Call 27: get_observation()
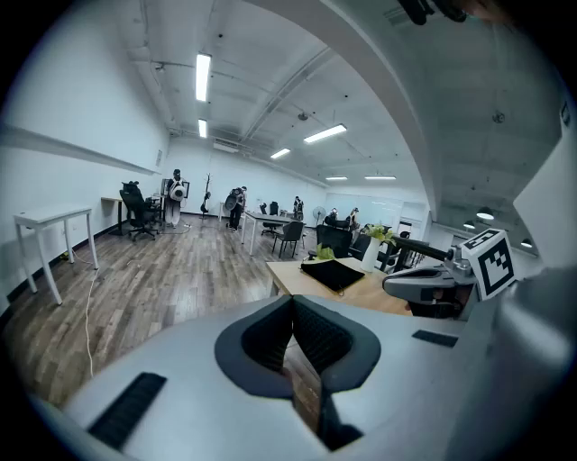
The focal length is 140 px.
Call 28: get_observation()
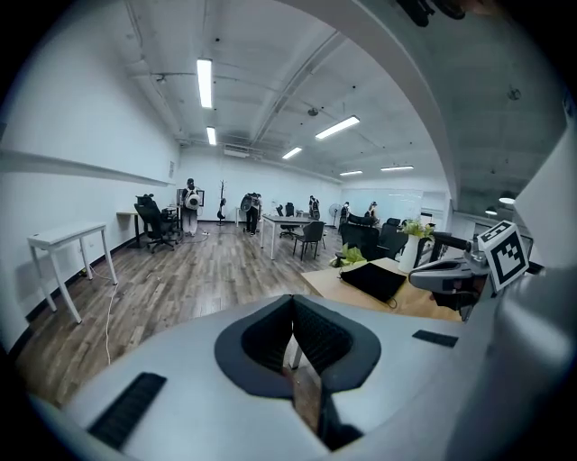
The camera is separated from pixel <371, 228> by 1.63 metres.
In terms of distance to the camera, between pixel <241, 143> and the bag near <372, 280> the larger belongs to pixel <241, 143>.
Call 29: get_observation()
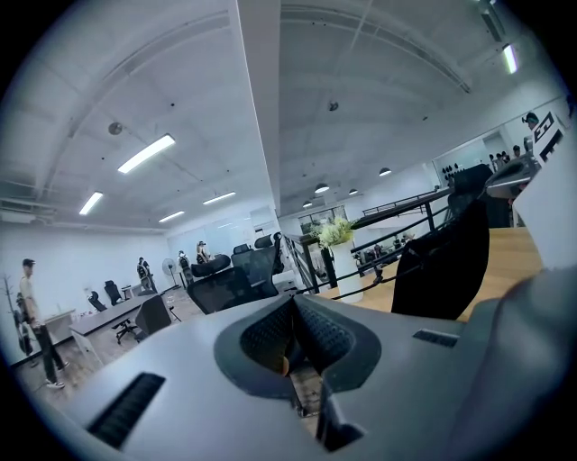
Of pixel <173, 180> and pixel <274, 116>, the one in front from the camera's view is pixel <274, 116>.
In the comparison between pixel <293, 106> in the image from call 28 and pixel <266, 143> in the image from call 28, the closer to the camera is pixel <293, 106> in the image from call 28.
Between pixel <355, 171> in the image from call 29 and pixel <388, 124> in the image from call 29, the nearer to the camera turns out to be pixel <388, 124> in the image from call 29.
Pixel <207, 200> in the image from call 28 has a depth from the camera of 4.51 metres.
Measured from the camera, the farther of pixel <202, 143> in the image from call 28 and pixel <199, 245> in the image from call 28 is pixel <202, 143> in the image from call 28.
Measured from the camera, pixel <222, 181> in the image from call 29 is 4.49 metres away.
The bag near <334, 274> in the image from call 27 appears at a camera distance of 0.68 metres.
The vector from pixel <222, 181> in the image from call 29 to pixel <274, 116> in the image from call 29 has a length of 4.17 metres.
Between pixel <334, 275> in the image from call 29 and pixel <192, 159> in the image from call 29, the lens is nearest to pixel <334, 275> in the image from call 29.
